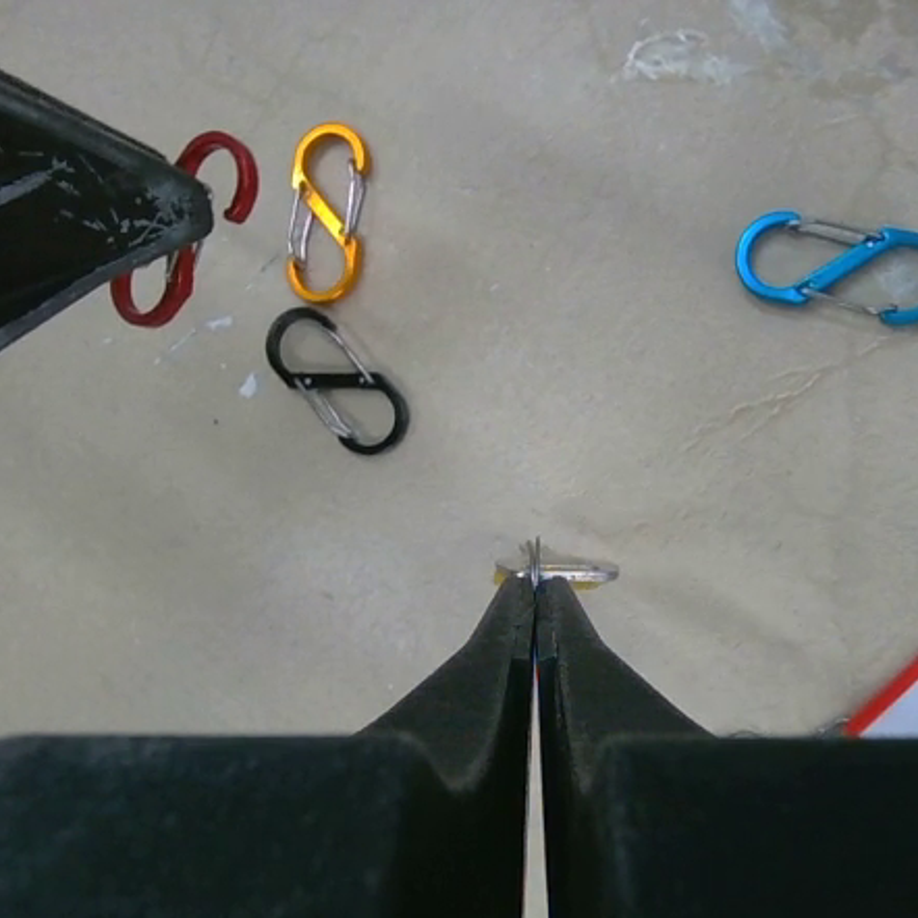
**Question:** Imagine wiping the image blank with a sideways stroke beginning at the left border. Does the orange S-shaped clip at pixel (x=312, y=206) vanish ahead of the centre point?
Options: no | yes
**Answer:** yes

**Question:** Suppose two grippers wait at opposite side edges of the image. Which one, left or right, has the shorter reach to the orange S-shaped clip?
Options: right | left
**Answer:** left

